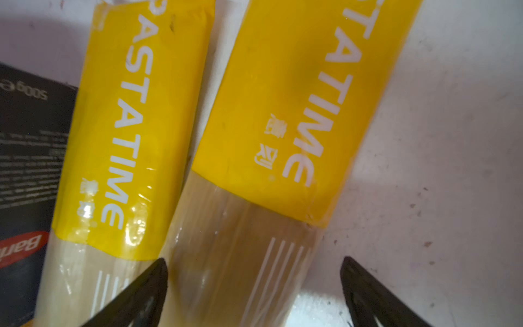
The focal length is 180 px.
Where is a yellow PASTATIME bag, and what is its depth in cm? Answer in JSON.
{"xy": [315, 53], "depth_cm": 8.3}
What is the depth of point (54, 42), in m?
0.150
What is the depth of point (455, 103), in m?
0.094
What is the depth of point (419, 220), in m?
0.098
